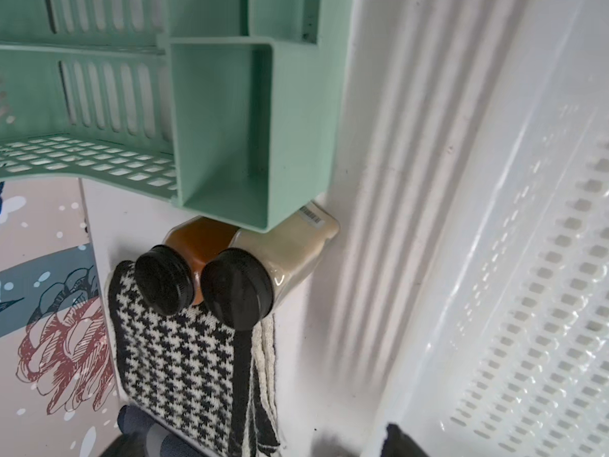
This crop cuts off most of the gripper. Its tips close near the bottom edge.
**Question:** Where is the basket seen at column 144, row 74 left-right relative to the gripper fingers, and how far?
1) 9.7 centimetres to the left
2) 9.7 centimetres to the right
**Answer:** 1)

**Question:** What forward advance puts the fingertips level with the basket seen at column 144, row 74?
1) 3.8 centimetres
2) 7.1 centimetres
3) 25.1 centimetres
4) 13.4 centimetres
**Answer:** 3)

